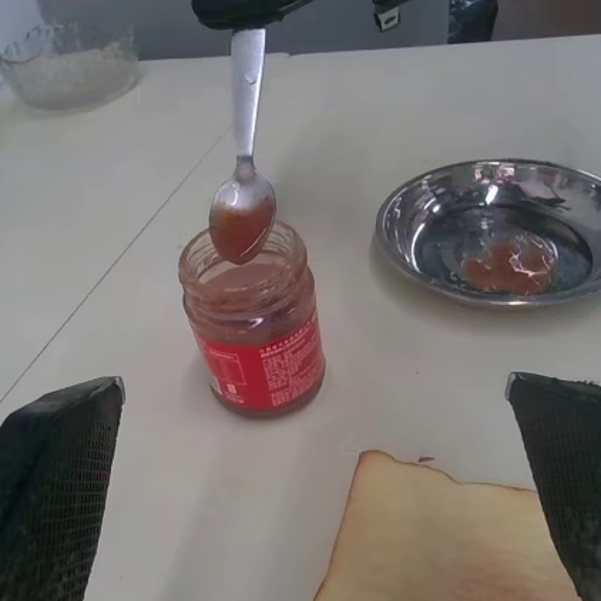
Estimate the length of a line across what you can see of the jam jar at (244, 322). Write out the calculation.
Physical size ≈ 5.4 cm
Edge pixels: (192, 329), (316, 313)
Apparent size = sqrt((316 - 192)^2 + (329 - 313)^2) = 125 px
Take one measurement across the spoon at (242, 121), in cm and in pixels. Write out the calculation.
Physical size ≈ 9.7 cm
Edge pixels: (242, 30), (242, 262)
Apparent size = 262 - 30 = 232 px
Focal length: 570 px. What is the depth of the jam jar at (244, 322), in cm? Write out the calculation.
Distance = focal length * physical size / apparent size = 570 * 5.4 / 125 = 24.6 cm
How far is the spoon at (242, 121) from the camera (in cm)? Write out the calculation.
Distance = focal length * physical size / apparent size = 570 * 9.7 / 232 = 23.8 cm
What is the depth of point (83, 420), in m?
0.081
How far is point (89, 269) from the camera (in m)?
0.381
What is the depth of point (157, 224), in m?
0.410
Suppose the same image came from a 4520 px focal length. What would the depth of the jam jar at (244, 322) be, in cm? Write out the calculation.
Distance = focal length * physical size / apparent size = 4520 * 5.4 / 125 = 195.3 cm
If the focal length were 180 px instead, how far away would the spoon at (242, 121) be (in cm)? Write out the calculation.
Distance = focal length * physical size / apparent size = 180 * 9.7 / 232 = 7.5 cm
